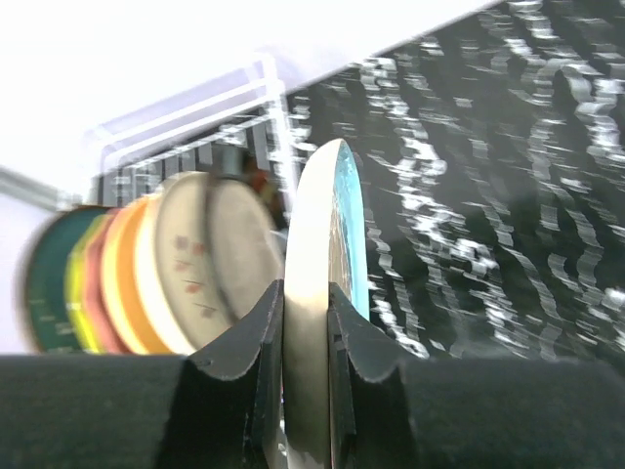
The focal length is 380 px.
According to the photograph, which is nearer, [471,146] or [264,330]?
[264,330]

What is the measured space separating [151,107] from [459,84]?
1.404 feet

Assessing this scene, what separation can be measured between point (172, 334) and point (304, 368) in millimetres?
237

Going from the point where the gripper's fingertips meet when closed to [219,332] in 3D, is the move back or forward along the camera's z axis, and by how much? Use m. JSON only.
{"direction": "forward", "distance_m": 0.205}

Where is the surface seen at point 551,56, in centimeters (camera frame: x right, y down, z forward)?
(30.0, -23.0, 47.6)

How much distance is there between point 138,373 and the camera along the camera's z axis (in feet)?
0.11

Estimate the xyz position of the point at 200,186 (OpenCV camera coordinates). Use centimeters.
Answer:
(-11.6, -5.3, 39.0)

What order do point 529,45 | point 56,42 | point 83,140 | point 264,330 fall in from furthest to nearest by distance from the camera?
point 83,140 > point 529,45 > point 56,42 > point 264,330

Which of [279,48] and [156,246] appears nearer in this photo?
[156,246]

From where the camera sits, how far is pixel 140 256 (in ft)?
1.03

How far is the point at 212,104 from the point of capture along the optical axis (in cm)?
56.3

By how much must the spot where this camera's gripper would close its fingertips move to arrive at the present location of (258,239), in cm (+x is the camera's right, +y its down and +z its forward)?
(-5.8, -1.7, 26.2)

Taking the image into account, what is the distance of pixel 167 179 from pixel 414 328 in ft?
1.41

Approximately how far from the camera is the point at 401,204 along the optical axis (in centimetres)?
47.7

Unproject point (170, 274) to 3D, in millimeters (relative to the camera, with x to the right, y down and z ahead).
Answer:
(-123, 31, 324)

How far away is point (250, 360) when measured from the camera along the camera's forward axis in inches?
2.77

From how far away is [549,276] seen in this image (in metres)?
0.41

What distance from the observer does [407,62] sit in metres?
0.54

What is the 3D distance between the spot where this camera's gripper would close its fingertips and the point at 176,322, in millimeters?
202

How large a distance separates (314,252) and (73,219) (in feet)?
1.24

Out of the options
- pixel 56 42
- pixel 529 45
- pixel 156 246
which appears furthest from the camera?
pixel 529 45

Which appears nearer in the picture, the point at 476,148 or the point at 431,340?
the point at 431,340

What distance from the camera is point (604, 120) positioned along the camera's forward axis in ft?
1.43

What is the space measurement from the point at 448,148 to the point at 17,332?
64.7 cm

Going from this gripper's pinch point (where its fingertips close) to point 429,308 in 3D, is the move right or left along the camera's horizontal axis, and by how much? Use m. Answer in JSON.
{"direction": "right", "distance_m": 0.133}

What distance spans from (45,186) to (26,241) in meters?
0.10

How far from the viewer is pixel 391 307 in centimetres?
44.5
